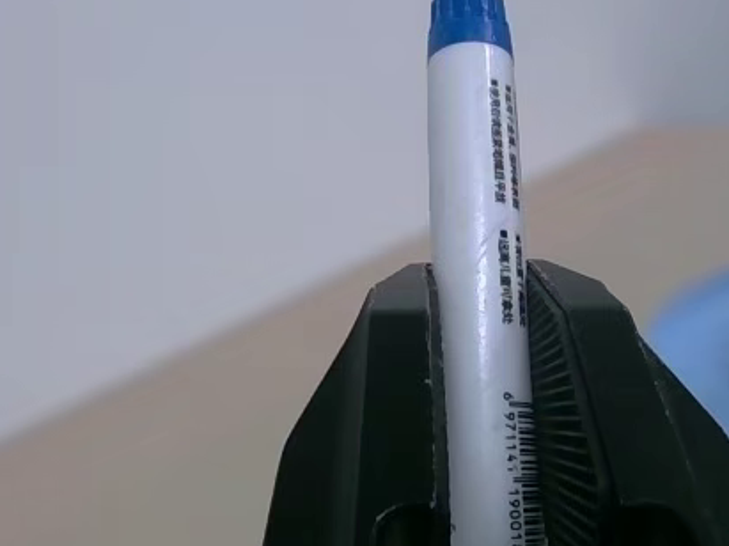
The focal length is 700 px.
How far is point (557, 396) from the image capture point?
7.2cm

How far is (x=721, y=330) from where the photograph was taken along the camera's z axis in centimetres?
38.4

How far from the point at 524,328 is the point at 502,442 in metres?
0.015

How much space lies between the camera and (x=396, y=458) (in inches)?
2.43

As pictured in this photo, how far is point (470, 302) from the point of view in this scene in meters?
0.089

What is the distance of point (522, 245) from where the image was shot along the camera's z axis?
9.4cm

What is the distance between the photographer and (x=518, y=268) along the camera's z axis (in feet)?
0.300

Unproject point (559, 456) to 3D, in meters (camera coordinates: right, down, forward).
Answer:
(0.020, 0.019, 0.070)

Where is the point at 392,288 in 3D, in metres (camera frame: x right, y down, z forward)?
(0.004, 0.002, 0.088)

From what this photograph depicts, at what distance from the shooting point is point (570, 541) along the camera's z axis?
0.066 meters

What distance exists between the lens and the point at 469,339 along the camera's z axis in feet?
0.285

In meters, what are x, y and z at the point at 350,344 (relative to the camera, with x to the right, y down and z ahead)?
(-0.001, 0.008, 0.077)

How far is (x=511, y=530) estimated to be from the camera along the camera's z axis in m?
0.079
